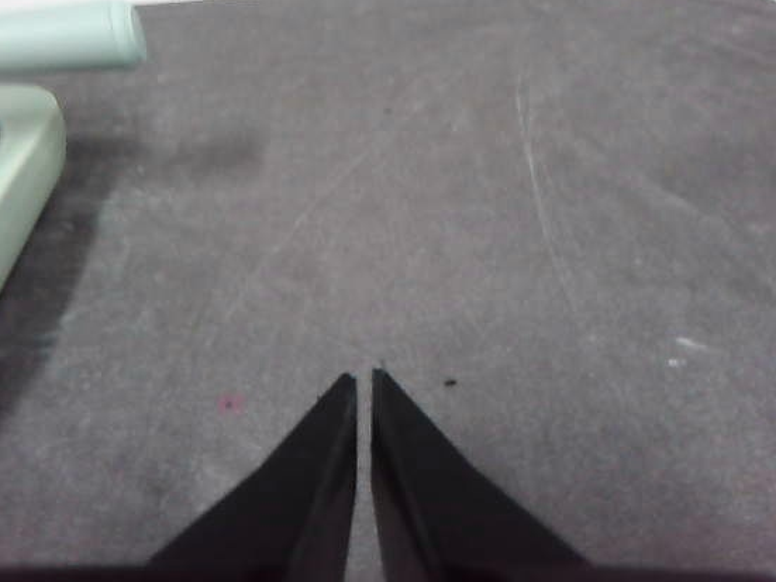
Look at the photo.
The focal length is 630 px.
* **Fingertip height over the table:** 4.3 inches.
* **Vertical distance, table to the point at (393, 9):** 0.0 inches.
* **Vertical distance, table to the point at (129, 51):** 4.0 inches.
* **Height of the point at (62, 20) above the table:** 4.6 inches.
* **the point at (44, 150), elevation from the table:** 1.9 inches.
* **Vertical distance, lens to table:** 8.2 inches.
